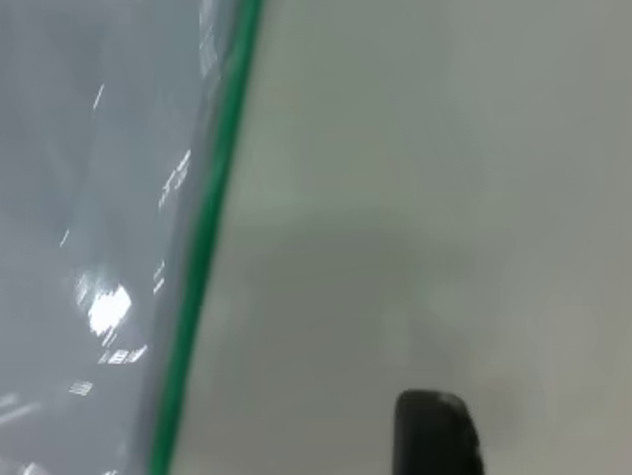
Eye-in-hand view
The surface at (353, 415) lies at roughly 486 millimetres from the camera.
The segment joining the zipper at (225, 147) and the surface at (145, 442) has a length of 133 millimetres.
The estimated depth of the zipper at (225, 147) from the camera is 477 millimetres.
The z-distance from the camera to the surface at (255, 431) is 478 millimetres.
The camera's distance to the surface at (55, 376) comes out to 463 millimetres.
